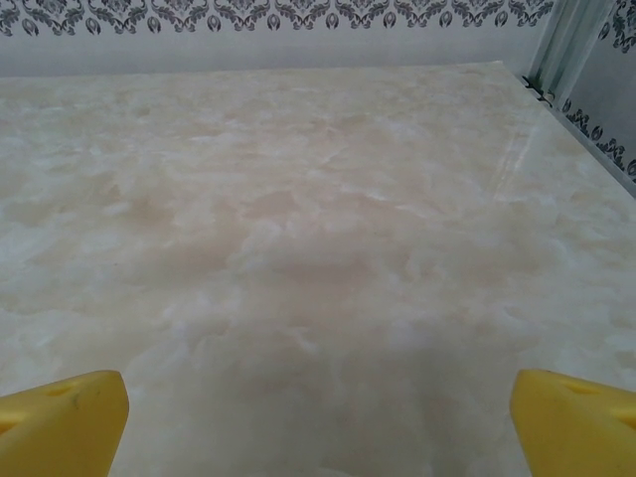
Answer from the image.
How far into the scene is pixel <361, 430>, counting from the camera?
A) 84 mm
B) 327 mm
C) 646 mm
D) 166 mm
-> D) 166 mm
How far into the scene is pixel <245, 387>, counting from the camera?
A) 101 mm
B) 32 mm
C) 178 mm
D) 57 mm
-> C) 178 mm
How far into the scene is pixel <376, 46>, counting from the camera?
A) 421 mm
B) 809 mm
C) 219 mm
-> A) 421 mm
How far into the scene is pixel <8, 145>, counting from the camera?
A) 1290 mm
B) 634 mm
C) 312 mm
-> C) 312 mm
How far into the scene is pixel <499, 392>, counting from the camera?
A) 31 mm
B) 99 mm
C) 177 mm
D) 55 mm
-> C) 177 mm
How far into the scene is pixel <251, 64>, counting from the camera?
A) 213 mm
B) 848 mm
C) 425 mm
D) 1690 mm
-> C) 425 mm
